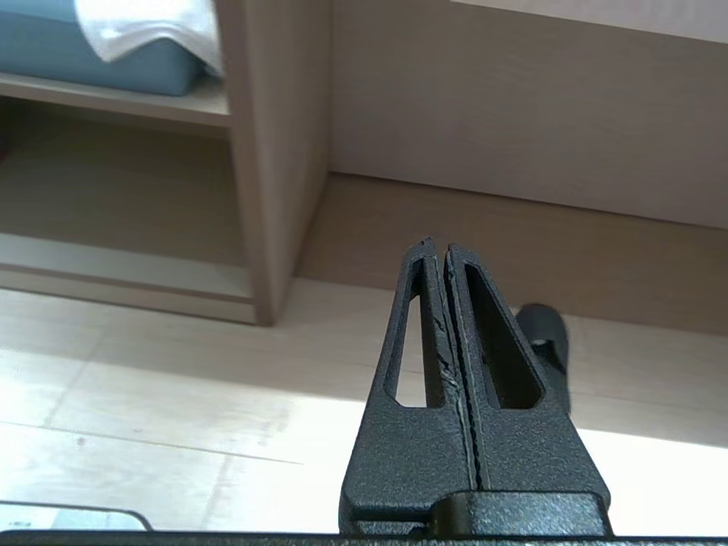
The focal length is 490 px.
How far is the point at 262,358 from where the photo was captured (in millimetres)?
890

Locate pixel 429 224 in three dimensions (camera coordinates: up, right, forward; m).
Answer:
(0.117, 0.159, 1.164)

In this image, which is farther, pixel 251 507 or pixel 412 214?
pixel 412 214

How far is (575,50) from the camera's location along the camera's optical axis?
99.2 cm

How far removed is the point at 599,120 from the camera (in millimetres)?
1082

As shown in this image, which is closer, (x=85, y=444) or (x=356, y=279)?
(x=85, y=444)

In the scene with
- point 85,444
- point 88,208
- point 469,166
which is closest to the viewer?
point 85,444

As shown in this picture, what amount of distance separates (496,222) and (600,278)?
27.7 cm

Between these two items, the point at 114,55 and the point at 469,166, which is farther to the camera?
the point at 469,166

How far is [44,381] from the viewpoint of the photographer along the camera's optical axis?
0.842m

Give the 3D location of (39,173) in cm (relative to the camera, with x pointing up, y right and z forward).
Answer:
(21.2, -68.8, 109.6)

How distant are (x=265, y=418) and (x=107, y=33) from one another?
57.9 centimetres

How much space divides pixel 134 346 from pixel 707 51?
1.241m

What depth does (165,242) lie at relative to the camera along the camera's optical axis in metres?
0.977

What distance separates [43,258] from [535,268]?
3.201ft

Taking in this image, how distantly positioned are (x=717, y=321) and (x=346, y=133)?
94.5 centimetres

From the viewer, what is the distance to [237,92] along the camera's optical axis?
623 mm

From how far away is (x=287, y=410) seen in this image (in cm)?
82.1

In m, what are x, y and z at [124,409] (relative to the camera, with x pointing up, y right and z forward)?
(-0.218, -0.380, 0.813)

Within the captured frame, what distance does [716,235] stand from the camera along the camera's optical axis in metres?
1.199

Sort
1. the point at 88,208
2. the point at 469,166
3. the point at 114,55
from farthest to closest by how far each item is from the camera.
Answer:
the point at 469,166 → the point at 88,208 → the point at 114,55

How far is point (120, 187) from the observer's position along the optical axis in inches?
42.54

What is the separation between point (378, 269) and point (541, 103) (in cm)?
52.6
